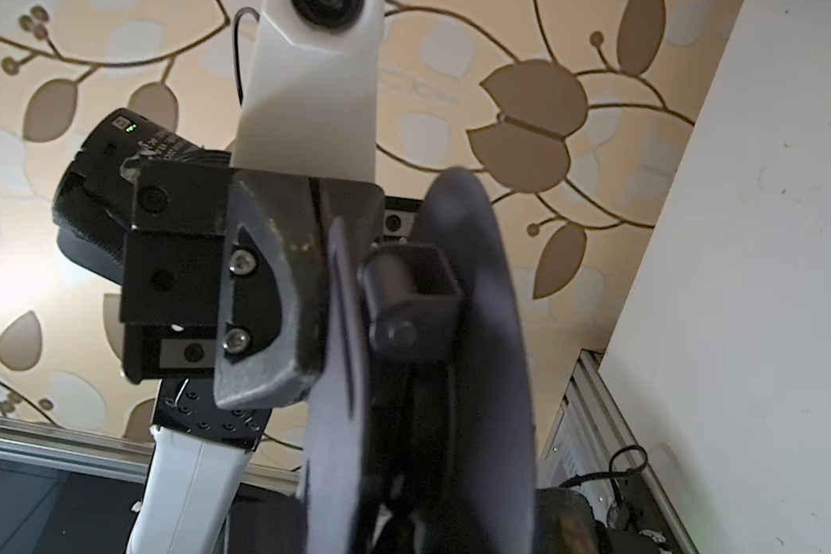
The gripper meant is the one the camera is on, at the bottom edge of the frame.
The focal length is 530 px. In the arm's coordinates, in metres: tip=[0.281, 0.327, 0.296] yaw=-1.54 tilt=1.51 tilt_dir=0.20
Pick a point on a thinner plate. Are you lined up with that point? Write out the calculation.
Thinner plate: at (336, 408)
Spot straight below the gripper: (484, 551)
Offset right in the image ≈ 0.008 m (as if seen from straight overhead; perspective puts the point's pixel left of the landing spot)
Offset up in the image ≈ 0.015 m
Image right, in the arm's axes = (cos(yaw), sin(yaw)) = (cos(-1.54), sin(-1.54)) = (0.031, -1.000)
Image up, in the arm's axes = (-sin(yaw), cos(yaw)) = (1.000, 0.031)
Move = offset right · image right + offset up · image up = 0.008 · (0.031, -1.000) + 0.015 · (1.000, 0.031) = (0.015, -0.008) m
New position = tip + move = (0.281, 0.327) + (0.015, -0.008) = (0.296, 0.319) m
Length of the move = √(0.015² + (-0.008)²) = 0.017 m
Lined up (within 0.02 m)? 0.017 < 0.02, so yes
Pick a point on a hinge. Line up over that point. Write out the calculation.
Hinge: at (409, 294)
Spot straight below the gripper: (484, 551)
Offset right in the image ≈ 0.035 m (as if seen from straight overhead; perspective puts the point's pixel left of the landing spot)
Offset up in the image ≈ 0.019 m
Image right, in the arm's axes = (cos(yaw), sin(yaw)) = (cos(-1.54), sin(-1.54)) = (0.031, -1.000)
Image up, in the arm's axes = (-sin(yaw), cos(yaw)) = (1.000, 0.031)
Move = offset right · image right + offset up · image up = 0.035 · (0.031, -1.000) + 0.019 · (1.000, 0.031) = (0.020, -0.034) m
New position = tip + move = (0.281, 0.327) + (0.020, -0.034) = (0.301, 0.293) m
Length of the move = √(0.020² + (-0.034)²) = 0.039 m
Lined up to begin with (within 0.02 m)? 0.039 ≥ 0.02, so no
